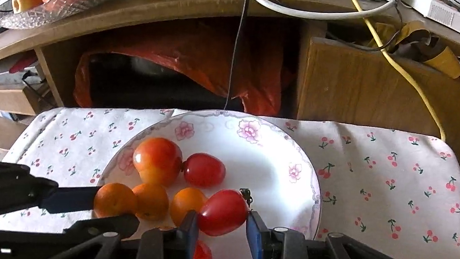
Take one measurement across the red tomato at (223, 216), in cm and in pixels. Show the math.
Actual size ≈ 2.3 cm
Endpoints: (211, 196), (232, 231)
Size in pixels = √((232 - 211)² + (231 - 196)²) = 41 px
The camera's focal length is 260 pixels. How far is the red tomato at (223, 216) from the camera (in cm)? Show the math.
Depth = focal length · actual size / size in pixels = 260 · 2.3 / 41 = 14.6 cm
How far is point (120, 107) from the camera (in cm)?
38.6
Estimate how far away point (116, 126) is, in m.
0.293
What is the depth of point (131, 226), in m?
0.156
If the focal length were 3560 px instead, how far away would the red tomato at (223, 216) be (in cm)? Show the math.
Depth = focal length · actual size / size in pixels = 3560 · 2.3 / 41 = 199.7 cm
